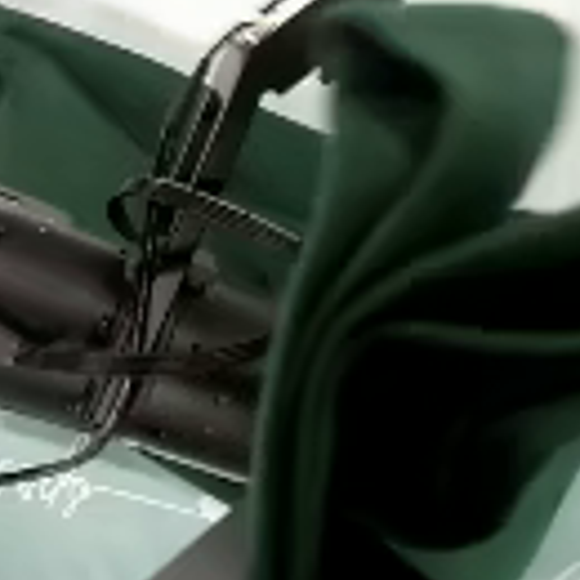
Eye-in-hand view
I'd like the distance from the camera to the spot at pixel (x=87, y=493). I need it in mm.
Looks like 511 millimetres.
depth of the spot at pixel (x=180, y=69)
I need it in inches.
19.5 inches or so.
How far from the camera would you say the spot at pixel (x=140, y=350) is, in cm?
I'd say 33.3 centimetres.
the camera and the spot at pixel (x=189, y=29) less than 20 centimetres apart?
no
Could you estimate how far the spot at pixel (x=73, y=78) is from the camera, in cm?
It's about 51.8 centimetres away.
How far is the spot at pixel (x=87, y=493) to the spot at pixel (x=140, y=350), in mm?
Straight line: 204 millimetres.
